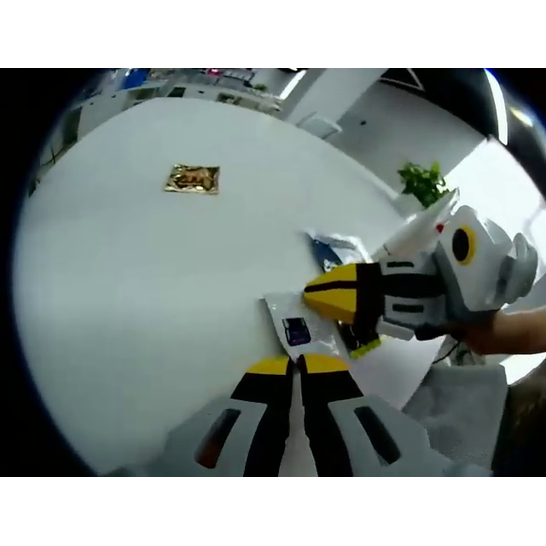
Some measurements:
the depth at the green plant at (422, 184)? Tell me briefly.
About 643 mm.
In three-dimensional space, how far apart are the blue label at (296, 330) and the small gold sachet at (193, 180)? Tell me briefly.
Close to 201 mm.
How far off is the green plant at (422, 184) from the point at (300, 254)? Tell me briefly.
I get 914 mm.
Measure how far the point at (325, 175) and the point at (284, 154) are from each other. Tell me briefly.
Around 117 mm.
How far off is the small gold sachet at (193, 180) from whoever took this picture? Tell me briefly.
Estimated at 169 mm.
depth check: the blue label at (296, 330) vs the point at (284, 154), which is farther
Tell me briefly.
That would be the point at (284, 154).
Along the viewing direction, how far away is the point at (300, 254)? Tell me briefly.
I'd say 193 mm.
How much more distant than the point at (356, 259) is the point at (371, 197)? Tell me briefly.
That's about 304 mm.
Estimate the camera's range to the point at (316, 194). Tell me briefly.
About 299 mm from the camera.
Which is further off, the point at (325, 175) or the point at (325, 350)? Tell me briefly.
Farther: the point at (325, 175)
